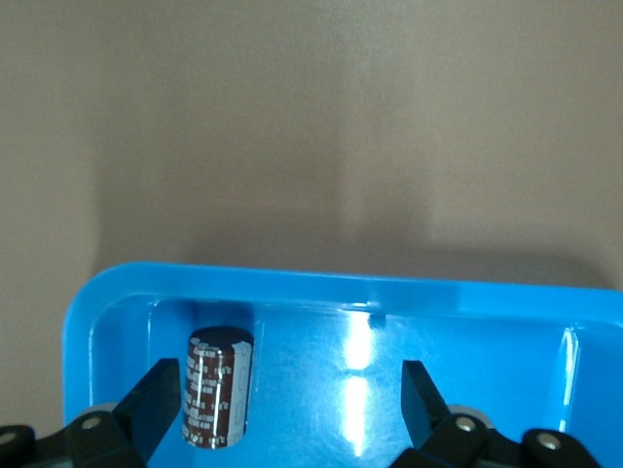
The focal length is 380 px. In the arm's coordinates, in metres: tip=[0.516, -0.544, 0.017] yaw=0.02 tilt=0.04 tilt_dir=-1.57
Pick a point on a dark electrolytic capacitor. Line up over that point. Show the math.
Dark electrolytic capacitor: pixel (219, 350)
Going straight down, the gripper lands at: (294, 356)
Error right in the picture ~ -0.031 m
Error up in the picture ~ 0.016 m
Picture right, in the arm's axes = (cos(yaw), sin(yaw)) = (cos(0.02), sin(0.02)) = (1.000, 0.020)
Picture up, in the arm's axes = (-sin(yaw), cos(yaw)) = (-0.020, 1.000)
Move = error right * picture right + error up * picture up = -0.031 * (1.000, 0.020) + 0.016 * (-0.020, 1.000) = (-0.031, 0.015) m
Goal = tip + move = (0.516, -0.544) + (-0.031, 0.015) = (0.485, -0.529) m
Length of the move = sqrt((-0.031)**2 + 0.015**2) = 0.034 m
Lined up already (within 0.02 m)? 0.034 >= 0.02, so no
